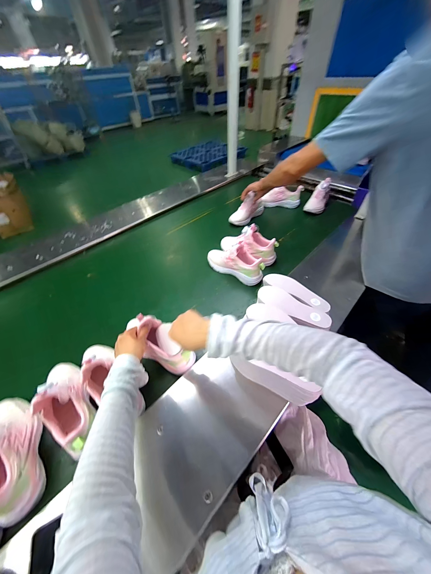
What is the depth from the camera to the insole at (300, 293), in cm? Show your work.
Edges: (263, 277), (330, 308)
Physical size across the view: about 22.6 cm
Apparent size = sqrt((330 - 263)^2 + (308 - 277)^2) = 74 px
Focal length: about 210 px
Depth = focal length * physical size / apparent size = 210 * 22.6 / 74 = 64.1 cm
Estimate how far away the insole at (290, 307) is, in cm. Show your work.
Edges: (259, 289), (329, 327)
Physical size across the view: about 23.1 cm
Apparent size = sqrt((329 - 259)^2 + (327 - 289)^2) = 80 px
Depth = focal length * physical size / apparent size = 210 * 23.1 / 80 = 60.6 cm
